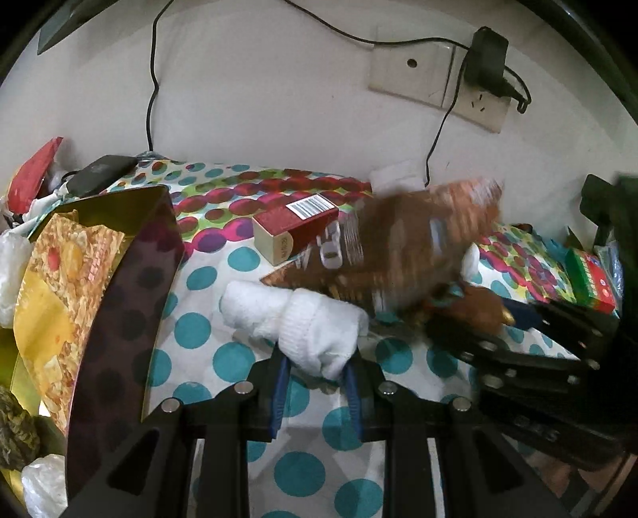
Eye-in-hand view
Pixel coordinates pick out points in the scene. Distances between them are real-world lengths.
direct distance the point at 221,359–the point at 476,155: 334mm
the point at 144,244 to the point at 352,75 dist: 251mm
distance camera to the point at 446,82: 171mm
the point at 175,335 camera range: 127mm
